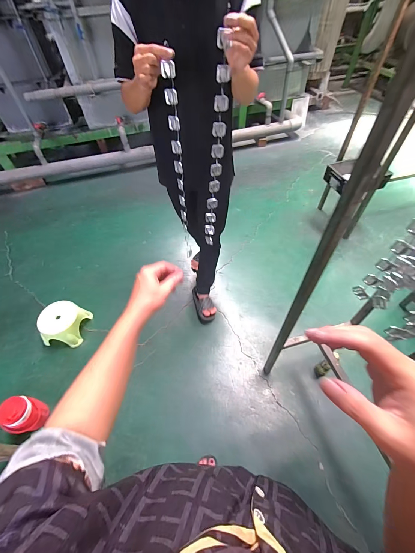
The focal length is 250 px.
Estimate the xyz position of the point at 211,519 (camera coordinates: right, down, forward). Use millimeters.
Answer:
(4, 233, 236)

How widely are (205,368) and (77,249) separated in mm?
1325

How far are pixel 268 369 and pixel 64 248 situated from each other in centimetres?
168.5

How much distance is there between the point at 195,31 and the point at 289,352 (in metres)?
1.39

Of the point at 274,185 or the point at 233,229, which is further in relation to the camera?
the point at 274,185

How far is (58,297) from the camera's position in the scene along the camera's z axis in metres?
1.75

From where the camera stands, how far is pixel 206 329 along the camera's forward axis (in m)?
1.46

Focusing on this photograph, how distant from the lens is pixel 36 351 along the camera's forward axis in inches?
58.05

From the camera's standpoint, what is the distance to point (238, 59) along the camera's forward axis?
1.981 ft

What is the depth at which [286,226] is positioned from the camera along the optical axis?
2.02 meters

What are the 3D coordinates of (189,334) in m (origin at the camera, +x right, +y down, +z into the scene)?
(-0.105, 0.345, 1.455)

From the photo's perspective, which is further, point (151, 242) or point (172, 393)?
point (151, 242)

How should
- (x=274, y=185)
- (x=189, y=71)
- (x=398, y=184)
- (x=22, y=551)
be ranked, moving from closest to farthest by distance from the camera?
(x=22, y=551) < (x=189, y=71) < (x=398, y=184) < (x=274, y=185)

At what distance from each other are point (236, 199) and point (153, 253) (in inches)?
36.83

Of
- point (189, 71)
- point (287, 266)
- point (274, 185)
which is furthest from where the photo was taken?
point (274, 185)

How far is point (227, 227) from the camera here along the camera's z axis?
6.620 feet

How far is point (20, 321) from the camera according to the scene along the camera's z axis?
5.303 feet

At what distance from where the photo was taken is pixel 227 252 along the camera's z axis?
1926mm

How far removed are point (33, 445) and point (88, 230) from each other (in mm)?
2009

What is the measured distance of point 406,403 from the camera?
0.604ft

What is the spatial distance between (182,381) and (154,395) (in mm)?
159

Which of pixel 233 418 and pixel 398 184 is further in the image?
pixel 398 184

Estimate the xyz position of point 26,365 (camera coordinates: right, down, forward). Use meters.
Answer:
(-1.018, 0.499, 1.383)
